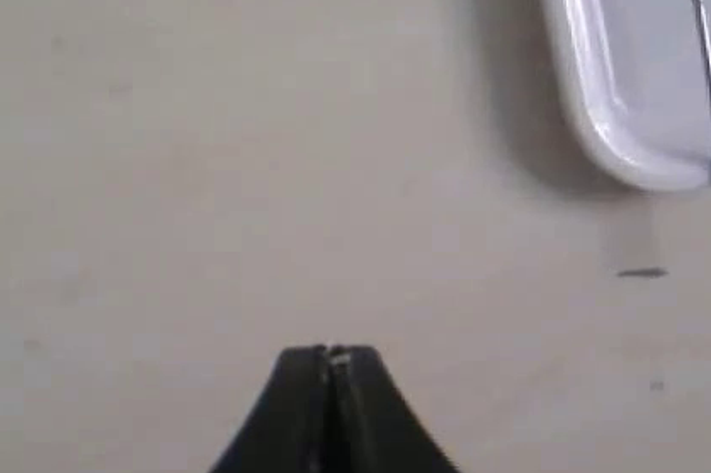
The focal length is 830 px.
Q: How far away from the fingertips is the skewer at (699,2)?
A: 16.4 cm
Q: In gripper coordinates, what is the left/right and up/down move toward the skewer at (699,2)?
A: right: 9.9 cm, then up: 3.9 cm
